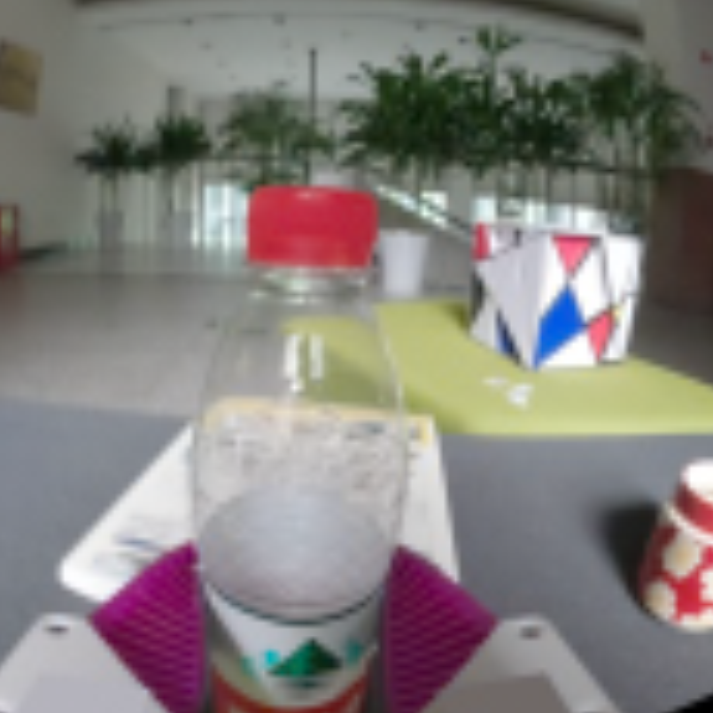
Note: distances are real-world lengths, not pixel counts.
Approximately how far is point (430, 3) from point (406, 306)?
16.716 ft

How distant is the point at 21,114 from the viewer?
406.5 cm

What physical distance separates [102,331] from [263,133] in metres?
3.79

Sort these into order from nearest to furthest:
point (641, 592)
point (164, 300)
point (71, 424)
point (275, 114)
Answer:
point (641, 592) → point (71, 424) → point (164, 300) → point (275, 114)

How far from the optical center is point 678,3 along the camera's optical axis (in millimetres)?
3162

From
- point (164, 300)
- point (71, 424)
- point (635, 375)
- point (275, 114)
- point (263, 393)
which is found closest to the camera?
point (263, 393)

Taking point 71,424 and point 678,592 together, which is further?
point 71,424

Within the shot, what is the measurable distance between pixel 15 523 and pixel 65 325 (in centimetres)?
243.8

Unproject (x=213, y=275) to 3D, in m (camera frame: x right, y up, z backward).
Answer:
(-1.103, 0.628, -4.095)

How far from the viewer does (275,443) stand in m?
0.11

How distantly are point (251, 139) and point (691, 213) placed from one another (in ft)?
14.45

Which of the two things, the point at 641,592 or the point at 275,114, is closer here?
the point at 641,592

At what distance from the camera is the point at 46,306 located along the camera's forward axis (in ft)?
9.31

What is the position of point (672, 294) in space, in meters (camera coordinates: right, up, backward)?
(2.687, 0.481, -3.979)

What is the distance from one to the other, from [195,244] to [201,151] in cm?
115.0

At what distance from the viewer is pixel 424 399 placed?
0.70 metres

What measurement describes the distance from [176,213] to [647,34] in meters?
5.50

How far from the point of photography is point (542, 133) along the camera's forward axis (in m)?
3.44

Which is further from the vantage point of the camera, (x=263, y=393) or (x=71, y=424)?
(x=71, y=424)

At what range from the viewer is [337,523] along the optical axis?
11.3 cm

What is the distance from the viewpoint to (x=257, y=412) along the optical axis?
0.11 m

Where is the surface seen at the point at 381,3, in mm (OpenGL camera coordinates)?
(366, 3685, -4826)

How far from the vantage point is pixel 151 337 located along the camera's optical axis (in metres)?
2.31
